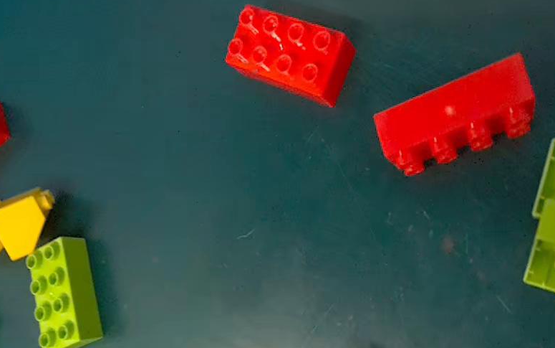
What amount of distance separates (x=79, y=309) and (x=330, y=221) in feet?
0.551

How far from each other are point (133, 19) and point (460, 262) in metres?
0.256

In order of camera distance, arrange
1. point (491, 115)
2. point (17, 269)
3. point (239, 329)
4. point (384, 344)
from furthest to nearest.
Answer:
point (17, 269)
point (239, 329)
point (384, 344)
point (491, 115)

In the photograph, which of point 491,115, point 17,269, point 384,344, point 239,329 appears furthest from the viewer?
point 17,269

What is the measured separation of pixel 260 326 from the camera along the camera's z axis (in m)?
0.259

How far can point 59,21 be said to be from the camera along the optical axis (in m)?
0.377

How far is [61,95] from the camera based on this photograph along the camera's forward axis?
363 millimetres

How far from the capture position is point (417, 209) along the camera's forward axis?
235 mm

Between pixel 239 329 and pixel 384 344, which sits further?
pixel 239 329

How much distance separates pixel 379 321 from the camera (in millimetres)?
231

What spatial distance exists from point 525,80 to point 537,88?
32 mm

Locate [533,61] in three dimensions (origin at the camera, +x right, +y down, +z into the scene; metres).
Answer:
(0.119, -0.047, 0.225)

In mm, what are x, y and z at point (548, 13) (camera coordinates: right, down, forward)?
(125, -67, 227)

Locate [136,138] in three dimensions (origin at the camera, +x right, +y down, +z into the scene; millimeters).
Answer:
(-90, -19, 323)

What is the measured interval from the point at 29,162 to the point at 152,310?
0.152 meters

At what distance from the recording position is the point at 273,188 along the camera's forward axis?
272 millimetres

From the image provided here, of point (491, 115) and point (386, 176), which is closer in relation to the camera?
point (491, 115)

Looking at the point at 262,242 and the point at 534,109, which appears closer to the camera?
the point at 534,109

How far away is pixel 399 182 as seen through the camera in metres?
0.241

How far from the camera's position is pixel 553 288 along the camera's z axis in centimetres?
19.0

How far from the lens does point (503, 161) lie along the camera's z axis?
0.222 meters

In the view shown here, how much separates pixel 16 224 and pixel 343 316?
0.713 ft

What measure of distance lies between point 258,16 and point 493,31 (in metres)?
0.121
